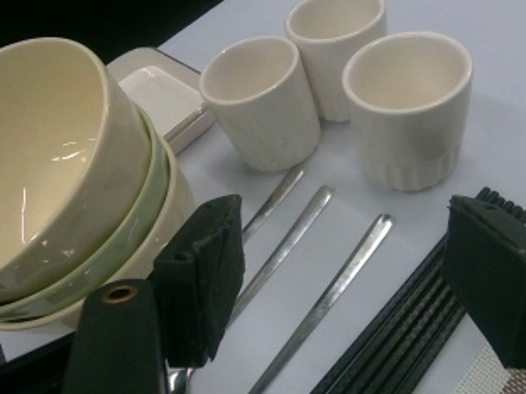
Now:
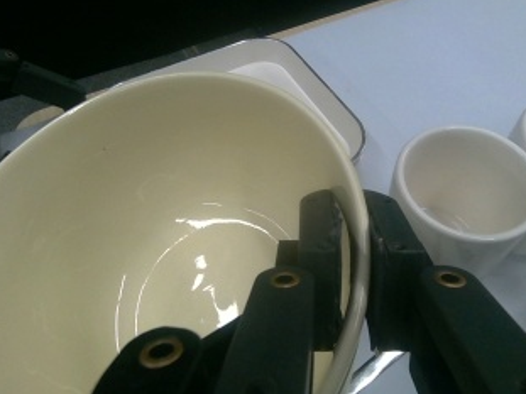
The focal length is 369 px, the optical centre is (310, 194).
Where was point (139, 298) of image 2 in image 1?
[41, 220]
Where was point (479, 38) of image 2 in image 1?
out of view
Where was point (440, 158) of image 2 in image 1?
[244, 69]
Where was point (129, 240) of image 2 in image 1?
[23, 185]
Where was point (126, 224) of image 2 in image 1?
[16, 174]
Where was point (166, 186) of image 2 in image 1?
[36, 141]
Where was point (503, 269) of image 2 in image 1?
[335, 137]
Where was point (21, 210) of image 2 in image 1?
out of view
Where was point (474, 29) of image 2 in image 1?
out of view
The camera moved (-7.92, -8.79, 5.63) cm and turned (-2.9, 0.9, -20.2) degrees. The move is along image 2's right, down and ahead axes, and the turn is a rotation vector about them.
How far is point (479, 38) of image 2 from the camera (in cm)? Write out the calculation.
Same point in image 1: out of view, so can't triangulate
Depth by eye ≈ 33.1 cm
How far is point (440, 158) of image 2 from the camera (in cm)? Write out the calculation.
Same point in image 1: (244, 69)
Lens distortion: small
Without the rotation = (244, 69) rotated by (2.9, -0.9, 20.2) degrees = (288, 31)
Parallax in x = 288 - 440 = -152 px
Pixels from centre = 288 - 310 = -22 px
Depth = (focal length × move right - pixels from centre × move ahead) / parallax = (369 × (-7.92) - (-22) × 5.63) / (-152) = (-2922.48 - (-123.86)) / (-152) = -2798.62 / (-152) = 18.4 cm
